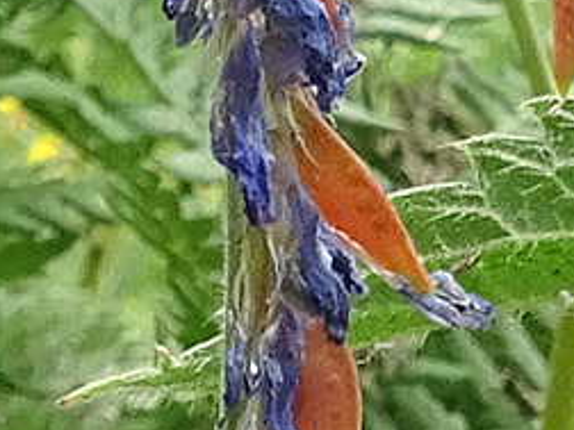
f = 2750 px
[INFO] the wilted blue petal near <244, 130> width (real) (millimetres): 4
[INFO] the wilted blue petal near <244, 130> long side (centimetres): 1.2
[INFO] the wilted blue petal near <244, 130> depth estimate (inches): 7.4
